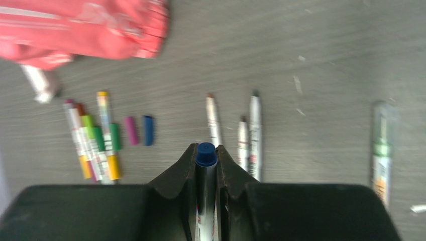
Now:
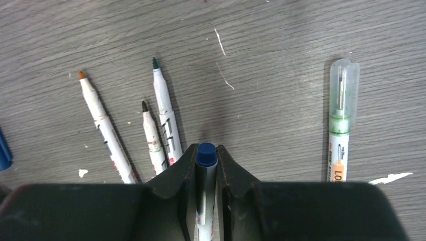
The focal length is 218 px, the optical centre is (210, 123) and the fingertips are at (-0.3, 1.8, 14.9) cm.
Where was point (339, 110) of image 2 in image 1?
[380, 138]
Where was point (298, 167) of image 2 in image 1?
[348, 180]
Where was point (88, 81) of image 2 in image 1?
[212, 99]
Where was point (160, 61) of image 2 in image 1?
[257, 92]
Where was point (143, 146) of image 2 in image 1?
[235, 145]
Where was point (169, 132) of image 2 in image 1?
[255, 136]
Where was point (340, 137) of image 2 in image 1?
[381, 158]
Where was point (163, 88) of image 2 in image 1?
[256, 108]
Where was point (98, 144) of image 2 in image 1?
[206, 139]
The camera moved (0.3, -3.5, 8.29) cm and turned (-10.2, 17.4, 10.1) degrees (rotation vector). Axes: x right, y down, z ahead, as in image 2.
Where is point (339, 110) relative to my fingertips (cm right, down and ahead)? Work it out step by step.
In image 1: (380, 138)
Lens distortion: small
With the camera's turn undone = (380, 138) rotated by (10.2, -17.4, -10.1) degrees = (290, 79)
Shift in x = 290 - 339 = -49 px
Pixels from centre = 290 - 210 = 80 px
Depth = (focal length · move right - pixels from centre · move ahead) / shift = (218 · 0.3 - 80 · 8.29) / (-49) = (65.4 - 663.2) / (-49) = -597.8 / (-49) = 12.2 cm
Right of the camera = (x - centre x) · depth / focal length = (339 - 210) · 12.2 / 218 = 7.2 cm
Down from the camera = (y - centre y) · depth / focal length = (110 - 123) · 12.2 / 218 = -0.7 cm
From the fingertips = (right, down, depth) - fingertips = (7.2, -0.7, 12.2) - (-0.3, 1.8, 14.9) = (7.5, -2.5, -2.7) cm
Between the fingers? no
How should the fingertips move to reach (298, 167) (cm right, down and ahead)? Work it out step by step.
In image 1: (348, 180)
Lens distortion: small
With the camera's turn undone = (348, 180) rotated by (10.2, -17.4, -10.1) degrees = (270, 119)
Shift in y = 119 - 167 = -48 px
Pixels from centre = 119 - 123 = -4 px
Depth = (focal length · move down - pixels from centre · move ahead) / shift = (218 · (-3.5) - (-4) · 8.29) / (-48) = (-763 - (-33.16)) / (-48) = -729.84 / (-48) = 15.2 cm
Right of the camera = (x - centre x) · depth / focal length = (298 - 210) · 15.2 / 218 = 6.1 cm
Down from the camera = (y - centre y) · depth / focal length = (167 - 123) · 15.2 / 218 = 3.1 cm
From the fingertips = (right, down, depth) - fingertips = (6.1, 3.1, 15.2) - (-0.3, 1.8, 14.9) = (6.4, 1.3, 0.3) cm
Between the fingers? no
